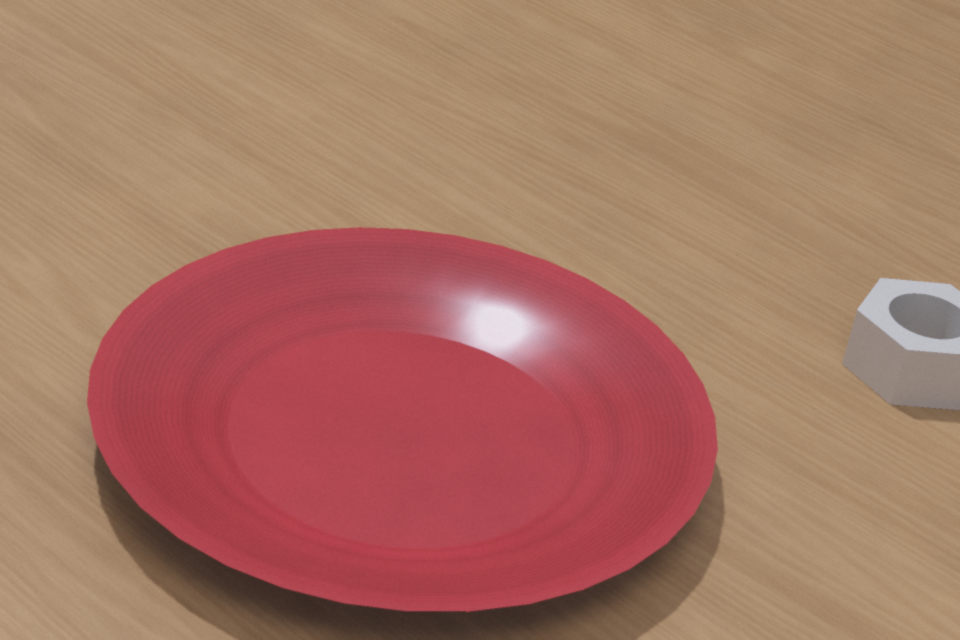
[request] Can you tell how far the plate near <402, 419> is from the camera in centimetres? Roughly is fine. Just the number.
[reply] 51
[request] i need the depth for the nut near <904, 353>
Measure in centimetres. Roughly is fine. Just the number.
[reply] 54
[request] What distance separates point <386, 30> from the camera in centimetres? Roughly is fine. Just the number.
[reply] 72
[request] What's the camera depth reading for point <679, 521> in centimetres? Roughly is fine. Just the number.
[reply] 47
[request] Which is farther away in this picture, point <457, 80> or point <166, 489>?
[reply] point <457, 80>
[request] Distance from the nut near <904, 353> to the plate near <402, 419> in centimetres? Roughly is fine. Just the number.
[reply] 15
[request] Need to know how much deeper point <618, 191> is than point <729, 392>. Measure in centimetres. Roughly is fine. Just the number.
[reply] 9
